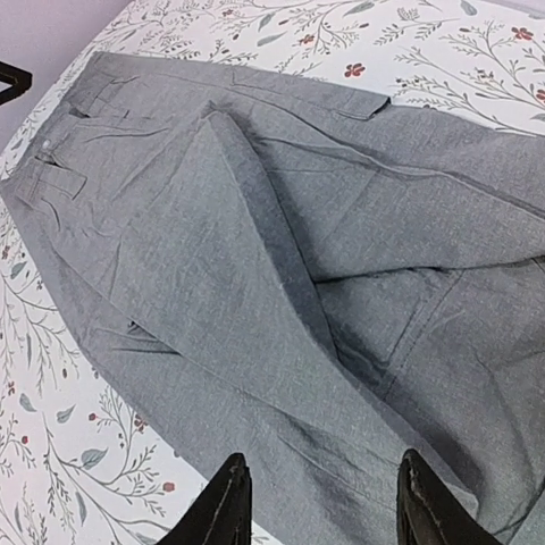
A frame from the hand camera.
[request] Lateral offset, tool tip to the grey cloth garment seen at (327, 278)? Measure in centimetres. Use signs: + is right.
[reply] 0.4
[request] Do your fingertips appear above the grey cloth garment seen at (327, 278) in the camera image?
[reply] no
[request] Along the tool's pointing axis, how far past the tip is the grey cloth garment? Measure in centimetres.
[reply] 12.5
